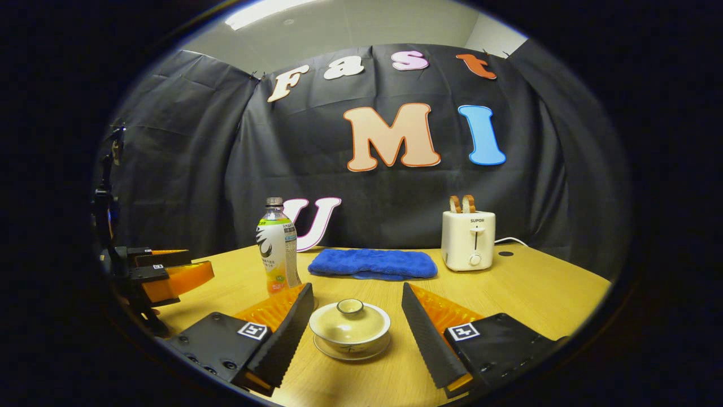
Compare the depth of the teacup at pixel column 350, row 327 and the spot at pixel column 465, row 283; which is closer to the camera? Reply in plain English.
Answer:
Between the teacup at pixel column 350, row 327 and the spot at pixel column 465, row 283, the one that comes first in depth is the teacup at pixel column 350, row 327.
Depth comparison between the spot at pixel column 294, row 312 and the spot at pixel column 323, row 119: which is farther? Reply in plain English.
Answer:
Between the spot at pixel column 294, row 312 and the spot at pixel column 323, row 119, the greater distance from the camera belongs to the spot at pixel column 323, row 119.
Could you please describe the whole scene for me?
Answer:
A wooden table stands in front of black cloth hung as a backdrop, with large colourful letters attached to it. On the table are a bottle, a pale lidded cup on a saucer, a folded blue cloth and a white toaster holding slices of bread. The black and orange jaws of a gripper reach in from the bottom of the view, on either side of the cup.
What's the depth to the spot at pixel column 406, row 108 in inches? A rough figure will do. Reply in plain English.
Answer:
From where the picture was taken, the spot at pixel column 406, row 108 is about 27 in away.
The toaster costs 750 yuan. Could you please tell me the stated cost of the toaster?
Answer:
750 yuan
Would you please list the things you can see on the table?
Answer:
There is a bottle, a lidded cup on a saucer, a blue cloth and a white toaster with bread in it.
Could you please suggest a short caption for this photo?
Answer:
Gripper reaching towards a lidded cup
